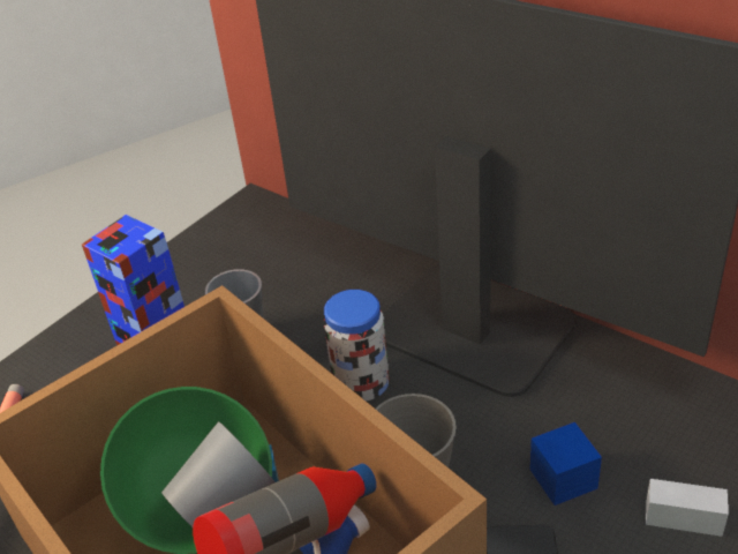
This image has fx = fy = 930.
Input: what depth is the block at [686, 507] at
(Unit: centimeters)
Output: 91.7 cm.
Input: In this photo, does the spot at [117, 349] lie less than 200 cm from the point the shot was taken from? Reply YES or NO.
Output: YES.
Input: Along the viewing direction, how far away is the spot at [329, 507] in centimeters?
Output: 83.1 cm.
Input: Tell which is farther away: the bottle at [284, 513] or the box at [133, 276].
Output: The box.
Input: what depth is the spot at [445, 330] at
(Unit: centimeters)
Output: 117.5 cm.
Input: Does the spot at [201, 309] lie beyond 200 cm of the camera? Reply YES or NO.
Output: NO.
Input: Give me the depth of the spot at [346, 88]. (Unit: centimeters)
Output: 107.0 cm.
